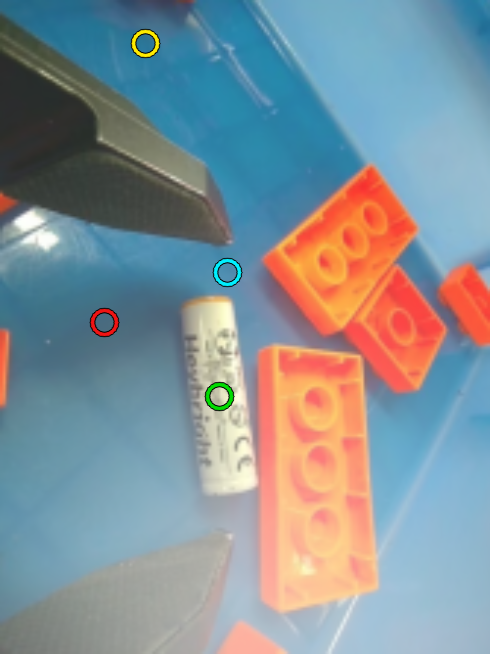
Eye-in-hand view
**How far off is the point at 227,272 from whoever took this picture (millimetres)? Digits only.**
124

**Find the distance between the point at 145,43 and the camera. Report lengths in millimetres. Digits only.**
131

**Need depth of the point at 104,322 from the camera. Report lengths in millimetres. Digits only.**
105

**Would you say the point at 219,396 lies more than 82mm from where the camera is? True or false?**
true

